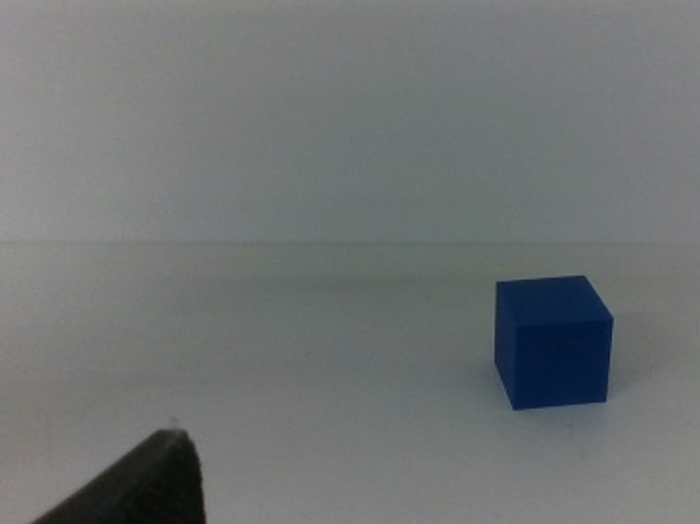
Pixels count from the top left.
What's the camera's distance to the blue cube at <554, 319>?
It's about 0.439 m away.
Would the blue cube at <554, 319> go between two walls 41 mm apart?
nope
